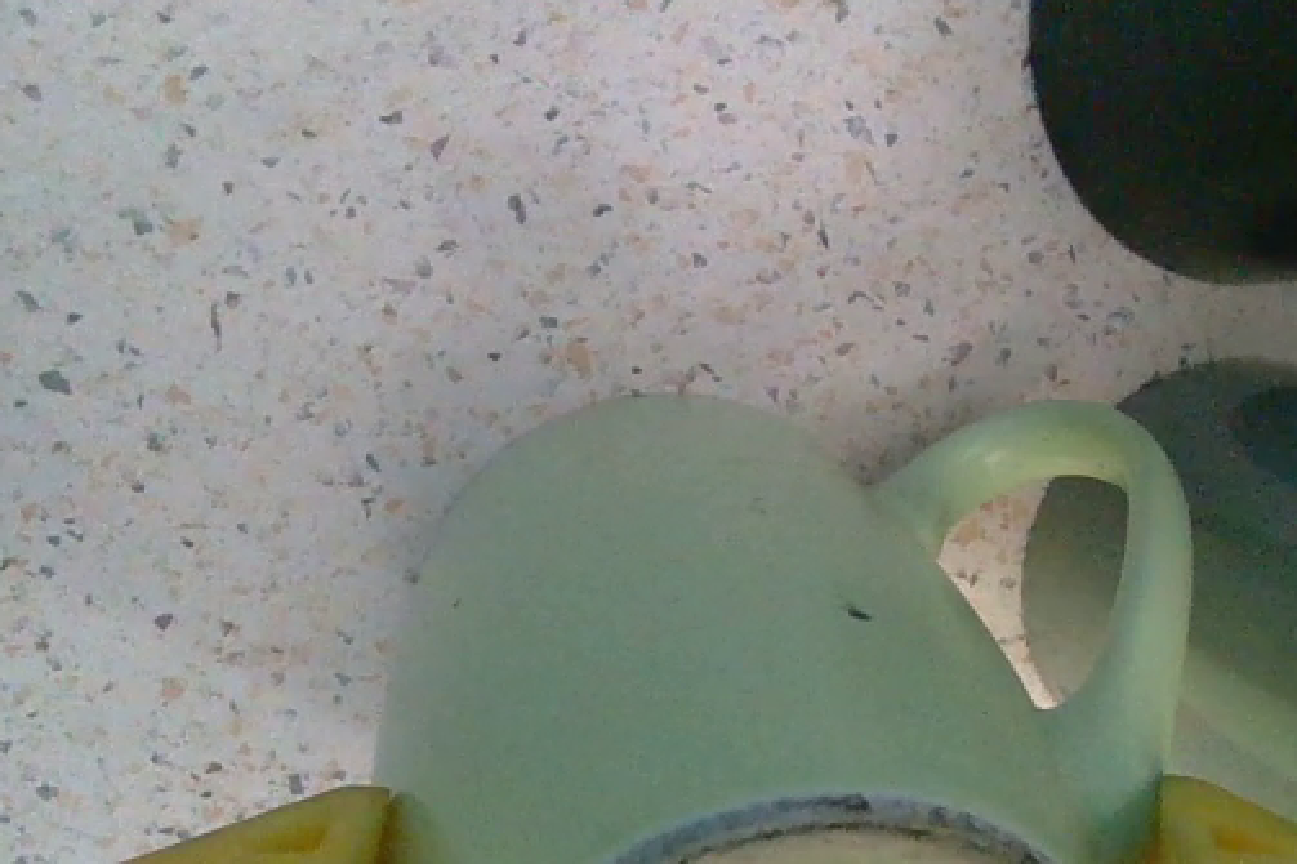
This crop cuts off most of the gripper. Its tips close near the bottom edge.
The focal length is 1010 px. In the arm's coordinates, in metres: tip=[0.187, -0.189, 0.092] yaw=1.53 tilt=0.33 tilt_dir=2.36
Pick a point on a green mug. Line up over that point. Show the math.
Green mug: at (746, 824)
Spot straight below the gripper: (756, 849)
Error right in the image ≈ -0.006 m
Error up in the image ≈ 0.016 m
Image right, in the arm's axes = (cos(yaw), sin(yaw)) = (cos(1.53), sin(1.53)) = (0.041, 0.999)
Image up, in the arm's axes = (-sin(yaw), cos(yaw)) = (-0.999, 0.041)
Move = error right · image right + error up · image up = -0.006 · (0.041, 0.999) + 0.016 · (-0.999, 0.041) = (-0.016, -0.005) m
Goal = tip + move = (0.187, -0.189) + (-0.016, -0.005) = (0.171, -0.194) m
Distance to move = √((-0.016)² + (-0.005)²) = 0.017 m
Lined up to begin with (within 0.02 m)? 0.017 < 0.02, so yes
